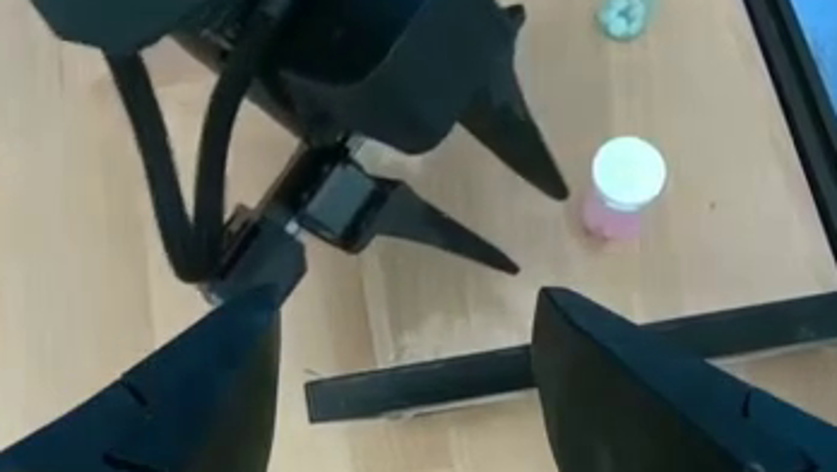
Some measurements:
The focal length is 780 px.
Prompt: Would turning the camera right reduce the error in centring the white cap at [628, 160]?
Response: Yes.

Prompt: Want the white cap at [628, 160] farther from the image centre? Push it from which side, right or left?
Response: Left.

